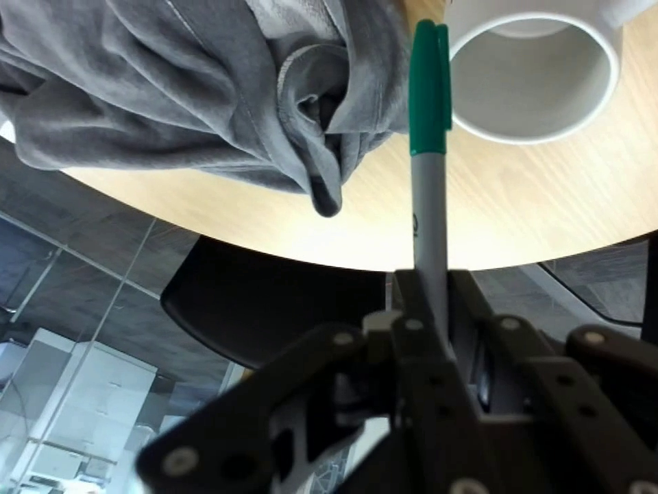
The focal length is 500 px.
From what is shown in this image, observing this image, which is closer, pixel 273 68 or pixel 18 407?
pixel 273 68

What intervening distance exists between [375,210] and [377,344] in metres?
0.456

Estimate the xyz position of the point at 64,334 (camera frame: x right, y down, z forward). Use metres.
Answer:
(-2.219, 0.733, 4.267)

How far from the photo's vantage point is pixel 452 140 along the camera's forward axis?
45.3 centimetres

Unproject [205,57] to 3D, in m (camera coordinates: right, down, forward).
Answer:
(-0.089, -0.137, 0.367)

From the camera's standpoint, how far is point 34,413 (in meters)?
3.934

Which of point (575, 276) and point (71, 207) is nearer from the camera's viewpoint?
point (575, 276)

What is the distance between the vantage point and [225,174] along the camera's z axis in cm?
49.6

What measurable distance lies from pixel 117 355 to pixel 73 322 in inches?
20.71

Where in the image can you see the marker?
(430, 171)

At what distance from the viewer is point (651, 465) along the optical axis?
73mm

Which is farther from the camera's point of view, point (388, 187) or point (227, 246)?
point (227, 246)

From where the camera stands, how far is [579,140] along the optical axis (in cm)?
41.7

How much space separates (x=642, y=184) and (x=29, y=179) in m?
2.770

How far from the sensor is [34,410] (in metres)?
3.935

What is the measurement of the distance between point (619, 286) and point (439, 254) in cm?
204.0

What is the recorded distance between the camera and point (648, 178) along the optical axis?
433 millimetres

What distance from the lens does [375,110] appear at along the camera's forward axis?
37.6 cm
